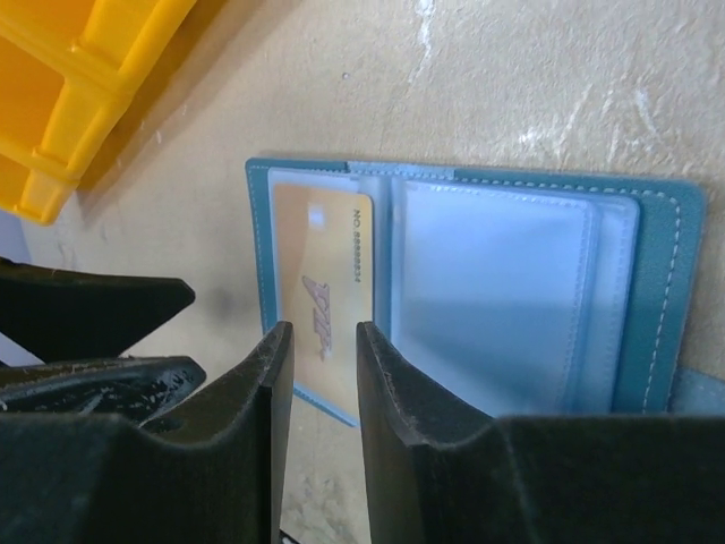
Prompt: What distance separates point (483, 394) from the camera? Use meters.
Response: approximately 0.148 m

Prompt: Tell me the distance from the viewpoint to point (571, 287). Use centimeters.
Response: approximately 12.0 cm

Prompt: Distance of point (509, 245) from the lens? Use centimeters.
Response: approximately 12.9 cm

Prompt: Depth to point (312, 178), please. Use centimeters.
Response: approximately 17.7 cm

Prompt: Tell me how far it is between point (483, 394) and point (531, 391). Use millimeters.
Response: approximately 17 mm

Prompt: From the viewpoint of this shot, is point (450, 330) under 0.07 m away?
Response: no

